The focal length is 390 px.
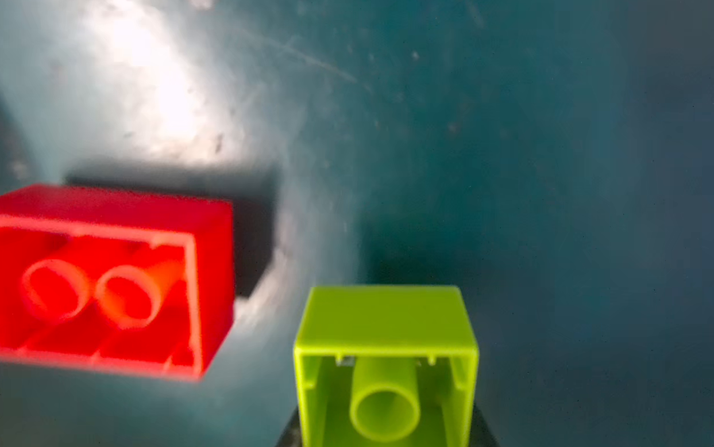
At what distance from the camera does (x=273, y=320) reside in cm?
11.0

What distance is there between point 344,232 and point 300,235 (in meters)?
0.01

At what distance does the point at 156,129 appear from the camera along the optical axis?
0.10 meters

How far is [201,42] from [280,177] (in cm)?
3.3

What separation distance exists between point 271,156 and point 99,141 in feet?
0.14

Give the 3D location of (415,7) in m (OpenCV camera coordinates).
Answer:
(0.013, -0.044, 0.080)

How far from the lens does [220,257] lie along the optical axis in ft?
0.31

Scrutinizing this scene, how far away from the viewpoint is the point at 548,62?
8.2 centimetres

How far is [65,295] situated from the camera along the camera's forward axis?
90mm

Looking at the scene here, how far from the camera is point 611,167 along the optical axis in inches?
3.48

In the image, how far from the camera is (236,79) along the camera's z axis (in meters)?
0.09

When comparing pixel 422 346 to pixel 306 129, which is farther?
pixel 306 129

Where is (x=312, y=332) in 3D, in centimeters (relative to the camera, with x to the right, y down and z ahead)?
(-0.8, 1.9, 7.4)

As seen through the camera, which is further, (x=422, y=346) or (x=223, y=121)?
(x=223, y=121)

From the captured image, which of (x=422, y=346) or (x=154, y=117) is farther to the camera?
(x=154, y=117)

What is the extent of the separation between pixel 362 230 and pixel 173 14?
0.06 m

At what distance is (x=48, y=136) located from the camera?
0.321ft
